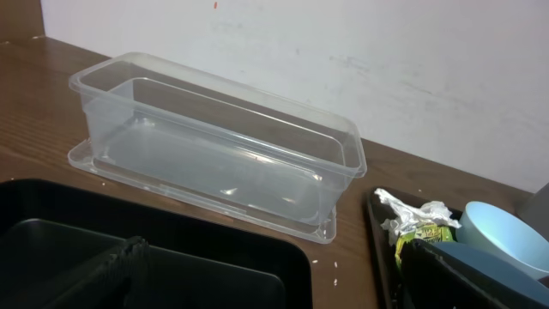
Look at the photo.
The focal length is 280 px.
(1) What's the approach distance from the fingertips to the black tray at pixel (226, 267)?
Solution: Around 0.120 meters forward.
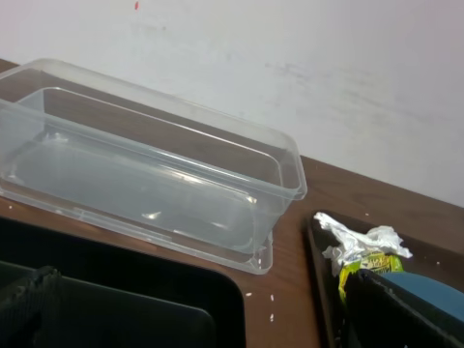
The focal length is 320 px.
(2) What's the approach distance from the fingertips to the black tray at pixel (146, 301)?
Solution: Around 0.120 meters forward.
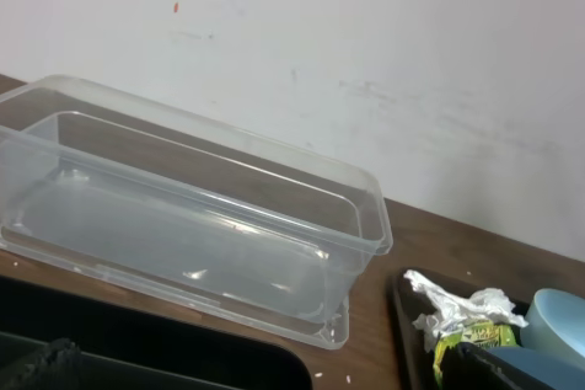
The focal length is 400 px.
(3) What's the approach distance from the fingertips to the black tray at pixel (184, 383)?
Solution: Around 0.119 meters forward.
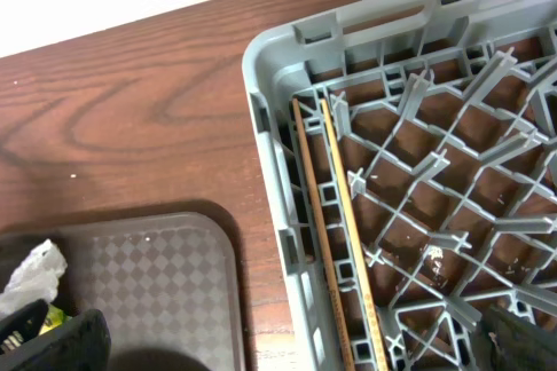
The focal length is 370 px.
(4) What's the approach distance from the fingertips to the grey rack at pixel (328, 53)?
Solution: Around 0.233 meters forward.
